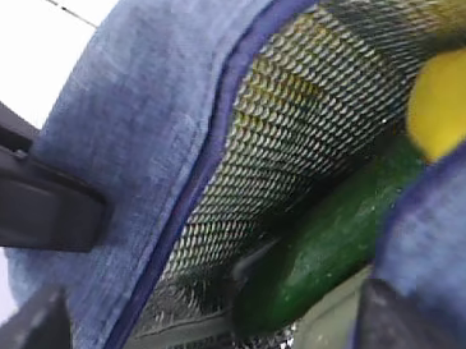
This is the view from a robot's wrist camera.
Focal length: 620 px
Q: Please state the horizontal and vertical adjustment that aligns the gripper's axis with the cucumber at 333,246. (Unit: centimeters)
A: In the tool frame, pointing the fingers straight at the cucumber at 333,246 calls for a shift of 5.5cm to the right and 5.6cm down.
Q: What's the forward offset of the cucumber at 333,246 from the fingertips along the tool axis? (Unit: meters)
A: Along the tool axis, the cucumber at 333,246 sits beyond the tool tip by 0.130m.
